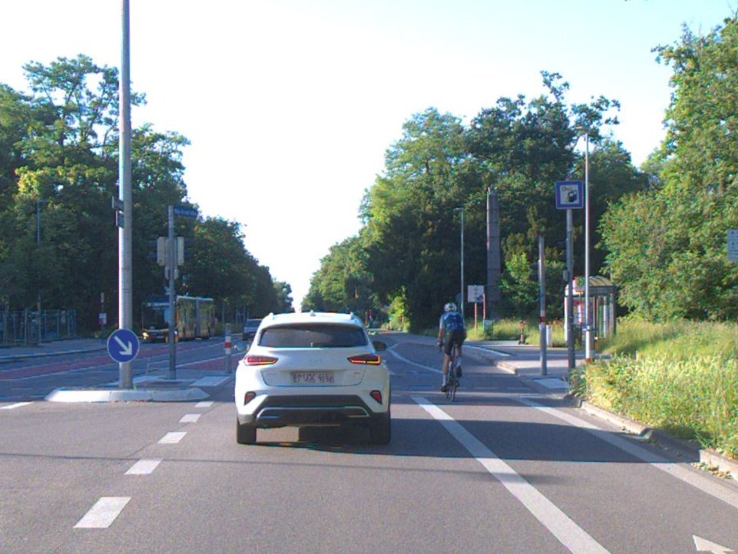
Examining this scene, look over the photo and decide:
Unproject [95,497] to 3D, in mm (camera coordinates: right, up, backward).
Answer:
(-2202, -1690, -9880)

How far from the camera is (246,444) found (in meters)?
13.9

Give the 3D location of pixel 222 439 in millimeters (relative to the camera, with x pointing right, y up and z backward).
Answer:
(-1744, -1835, -14639)

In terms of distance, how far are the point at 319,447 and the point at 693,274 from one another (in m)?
55.0

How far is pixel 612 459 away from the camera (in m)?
12.9

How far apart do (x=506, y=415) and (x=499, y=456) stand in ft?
15.7

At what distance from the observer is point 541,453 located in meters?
13.4

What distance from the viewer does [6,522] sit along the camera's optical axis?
8829 mm

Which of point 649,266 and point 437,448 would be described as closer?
point 437,448

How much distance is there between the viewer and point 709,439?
13.1 meters

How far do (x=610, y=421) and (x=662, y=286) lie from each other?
50.0 metres

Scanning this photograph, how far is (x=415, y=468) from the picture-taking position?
39.0 feet

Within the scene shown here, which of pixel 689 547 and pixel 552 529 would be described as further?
pixel 552 529

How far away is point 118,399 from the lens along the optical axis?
21.5 m

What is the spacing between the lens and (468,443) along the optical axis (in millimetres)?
14191

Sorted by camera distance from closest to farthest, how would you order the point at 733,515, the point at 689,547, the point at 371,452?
the point at 689,547, the point at 733,515, the point at 371,452

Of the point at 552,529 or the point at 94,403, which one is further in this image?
the point at 94,403

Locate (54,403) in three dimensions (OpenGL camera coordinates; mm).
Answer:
(-5389, -2071, -21052)

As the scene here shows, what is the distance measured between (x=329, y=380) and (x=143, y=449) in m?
2.31

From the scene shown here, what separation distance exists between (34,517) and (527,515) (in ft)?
12.1

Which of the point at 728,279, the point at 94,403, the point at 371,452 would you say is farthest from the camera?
the point at 728,279

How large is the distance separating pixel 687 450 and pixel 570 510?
4531mm

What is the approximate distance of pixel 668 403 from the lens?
1551 cm
